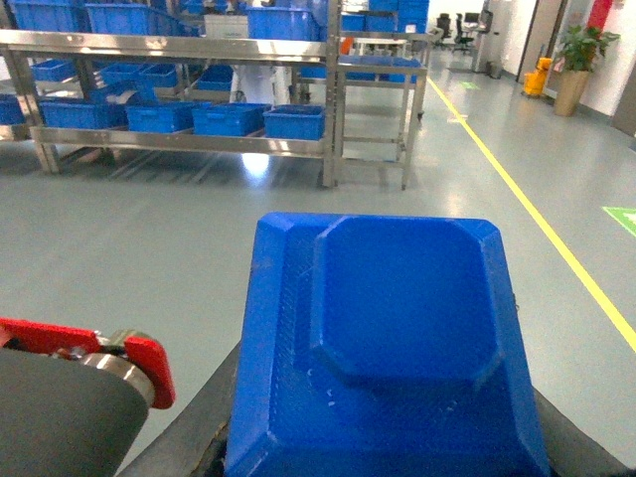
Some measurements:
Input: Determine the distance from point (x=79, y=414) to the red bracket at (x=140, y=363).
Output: About 75 mm.
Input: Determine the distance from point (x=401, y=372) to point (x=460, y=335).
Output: About 11 mm.
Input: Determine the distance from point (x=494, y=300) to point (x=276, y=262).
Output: About 36 mm.
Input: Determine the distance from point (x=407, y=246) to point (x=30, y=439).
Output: About 362 mm.
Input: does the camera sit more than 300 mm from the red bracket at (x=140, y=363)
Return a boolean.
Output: True
